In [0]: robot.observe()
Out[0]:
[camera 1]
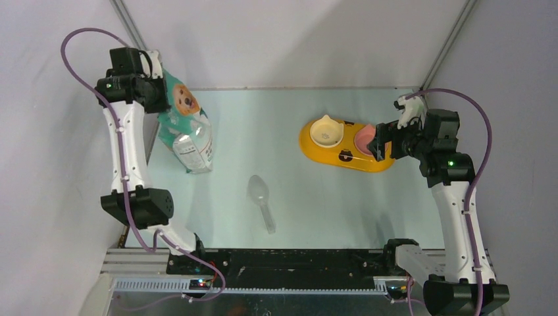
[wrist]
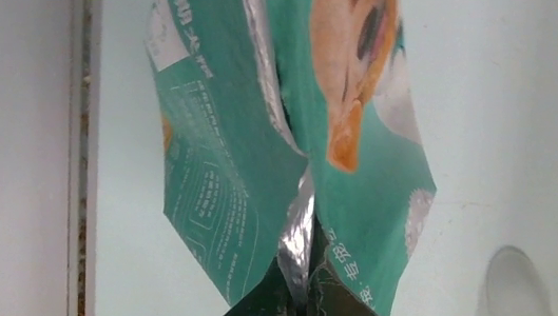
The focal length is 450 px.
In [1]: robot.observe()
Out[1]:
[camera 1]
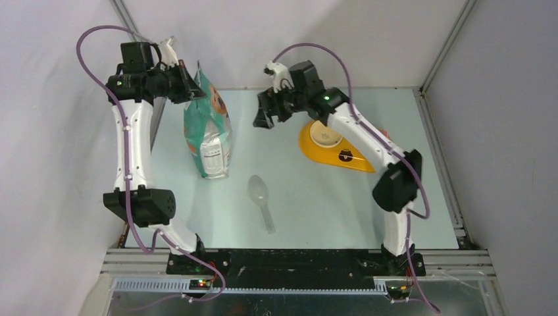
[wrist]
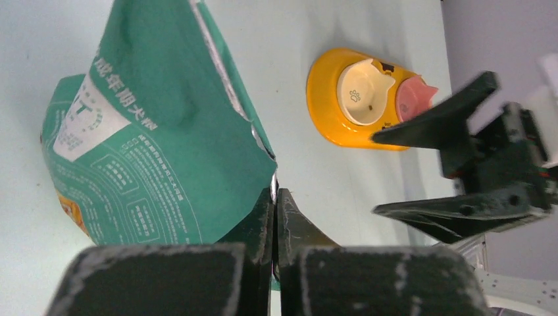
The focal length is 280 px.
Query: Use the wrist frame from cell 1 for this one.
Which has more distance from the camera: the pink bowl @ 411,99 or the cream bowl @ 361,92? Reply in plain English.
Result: The pink bowl lies farther out.
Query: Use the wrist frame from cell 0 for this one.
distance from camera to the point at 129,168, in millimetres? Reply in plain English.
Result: Roughly 459 mm.
